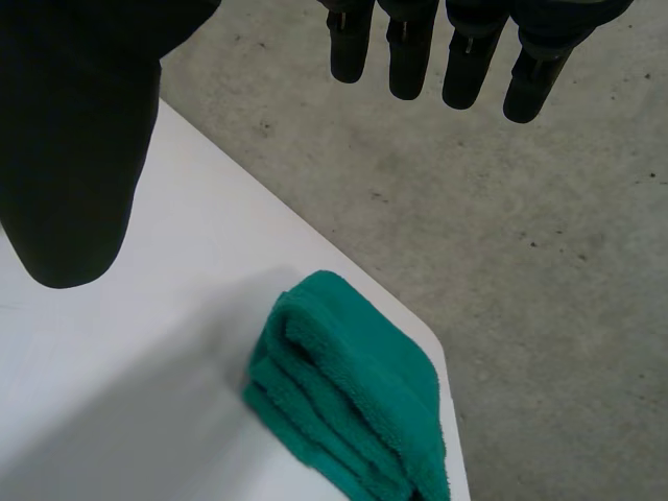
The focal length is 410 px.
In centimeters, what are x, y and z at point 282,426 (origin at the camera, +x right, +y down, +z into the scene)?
(-3.2, 11.8, 27.0)

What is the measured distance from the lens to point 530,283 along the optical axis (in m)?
0.643

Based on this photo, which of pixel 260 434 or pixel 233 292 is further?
pixel 233 292

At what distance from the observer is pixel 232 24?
0.613 meters

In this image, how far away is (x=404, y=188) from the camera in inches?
25.07

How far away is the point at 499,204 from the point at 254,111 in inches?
15.88

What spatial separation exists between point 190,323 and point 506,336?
546mm

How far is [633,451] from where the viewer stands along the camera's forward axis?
27.14 inches

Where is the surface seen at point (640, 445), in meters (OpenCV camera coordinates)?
(0.520, 0.332, 0.684)

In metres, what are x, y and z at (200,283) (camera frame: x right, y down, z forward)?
(-0.111, 0.031, 0.353)

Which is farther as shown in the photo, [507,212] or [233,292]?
[507,212]

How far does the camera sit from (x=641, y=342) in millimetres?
638

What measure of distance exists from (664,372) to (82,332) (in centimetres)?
79.8

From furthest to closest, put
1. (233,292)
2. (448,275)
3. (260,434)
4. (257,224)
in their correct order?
1. (448,275)
2. (257,224)
3. (233,292)
4. (260,434)

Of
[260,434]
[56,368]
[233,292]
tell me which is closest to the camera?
[56,368]

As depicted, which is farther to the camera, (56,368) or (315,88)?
(315,88)

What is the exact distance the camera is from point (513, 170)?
0.602 metres

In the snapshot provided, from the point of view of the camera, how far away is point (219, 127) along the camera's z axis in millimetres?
660

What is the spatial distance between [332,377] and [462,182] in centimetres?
44.2

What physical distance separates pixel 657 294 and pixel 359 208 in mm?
468

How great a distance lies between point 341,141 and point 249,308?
0.353 meters

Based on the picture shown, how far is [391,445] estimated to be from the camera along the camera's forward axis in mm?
265

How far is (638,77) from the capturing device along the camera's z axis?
0.543m
